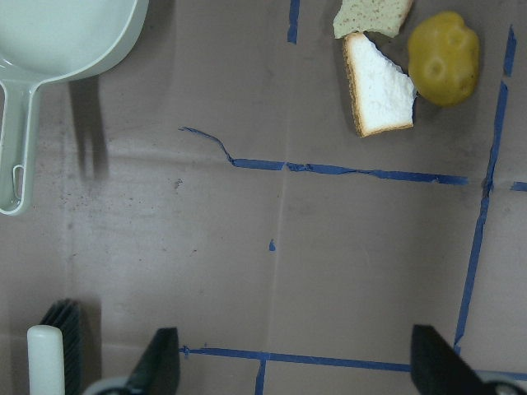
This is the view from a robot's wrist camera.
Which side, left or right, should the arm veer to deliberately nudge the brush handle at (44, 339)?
Left

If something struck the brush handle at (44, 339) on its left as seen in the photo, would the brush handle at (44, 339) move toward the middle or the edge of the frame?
The middle

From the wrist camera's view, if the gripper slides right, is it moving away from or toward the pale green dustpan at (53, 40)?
Away from

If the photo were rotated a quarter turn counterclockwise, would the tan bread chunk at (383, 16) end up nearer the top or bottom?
Top

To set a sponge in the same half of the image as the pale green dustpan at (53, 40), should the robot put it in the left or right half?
Left

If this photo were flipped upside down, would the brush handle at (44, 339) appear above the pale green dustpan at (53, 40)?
Yes

